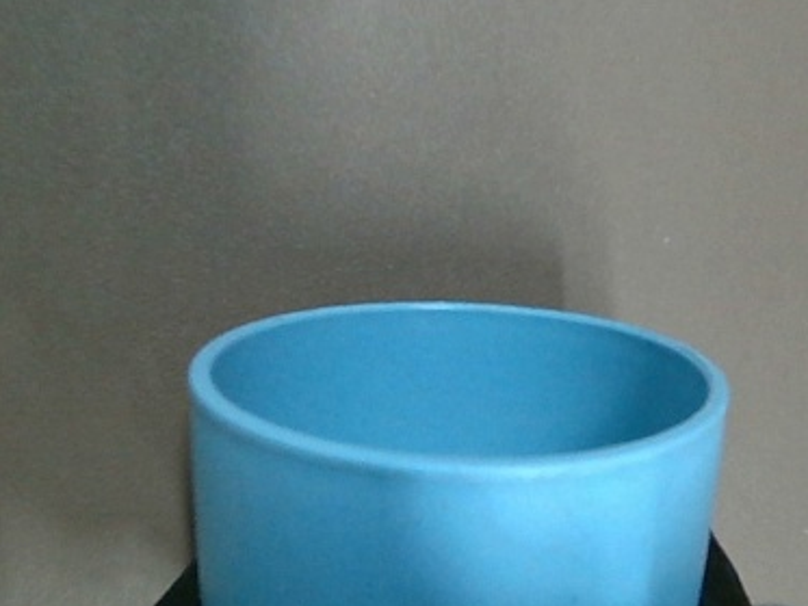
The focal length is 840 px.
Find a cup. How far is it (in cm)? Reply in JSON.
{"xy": [458, 496], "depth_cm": 9.2}
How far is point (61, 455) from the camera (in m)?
0.155
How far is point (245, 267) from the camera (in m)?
0.162
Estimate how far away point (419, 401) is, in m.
0.152
